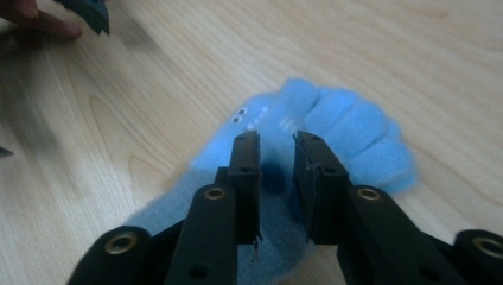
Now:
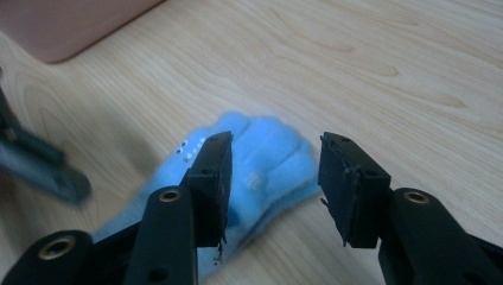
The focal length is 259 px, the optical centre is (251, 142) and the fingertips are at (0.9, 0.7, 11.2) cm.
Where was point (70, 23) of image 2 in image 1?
out of view
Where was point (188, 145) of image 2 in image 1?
[247, 114]
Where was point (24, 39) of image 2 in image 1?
out of view
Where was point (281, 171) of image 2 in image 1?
[368, 159]
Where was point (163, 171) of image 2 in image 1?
[217, 144]
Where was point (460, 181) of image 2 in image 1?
out of view
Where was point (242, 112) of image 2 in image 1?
[310, 80]
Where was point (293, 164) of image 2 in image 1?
[383, 151]
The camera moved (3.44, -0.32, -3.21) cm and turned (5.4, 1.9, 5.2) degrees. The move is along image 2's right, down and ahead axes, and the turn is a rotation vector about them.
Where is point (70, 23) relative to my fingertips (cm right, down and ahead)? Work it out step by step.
Same point in image 1: out of view, so can't triangulate
Depth by eye ≈ 23.5 cm
Right of the camera ≈ -16.6 cm
Down from the camera ≈ -10.9 cm
From the fingertips = (right, down, depth) - fingertips = (-16.6, -10.9, 23.5) - (0.9, 0.7, 11.2) = (-17.5, -11.6, 12.3) cm
If I closed now, would that point be between the fingertips? no
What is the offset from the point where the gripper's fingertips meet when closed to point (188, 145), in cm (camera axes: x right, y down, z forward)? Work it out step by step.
Same point in image 1: (247, 114)
Lens distortion: small
Corrected for the turn = (247, 114) rotated by (-5.4, -1.9, -5.2) degrees = (237, 139)
Disparity in x = 237 - 188 = 49 px
Pixels from centre = 237 - 251 = -14 px
Depth = (focal length * move right - pixels from centre * move ahead) / disparity = (259 * 3.44 - (-14) * (-3.21)) / 49 = (890.96 - 44.94) / 49 = 846.02 / 49 = 17.3 cm
Right of the camera = (x - centre x) * depth / focal length = (188 - 251) * 17.3 / 259 = -4.2 cm
Down from the camera = (y - centre y) * depth / focal length = (145 - 142) * 17.3 / 259 = 0.2 cm
From the fingertips = (right, down, depth) - fingertips = (-4.2, 0.2, 17.3) - (0.9, 0.7, 11.2) = (-5.1, -0.5, 6.1) cm
If I closed now, would that point be between the fingertips? no
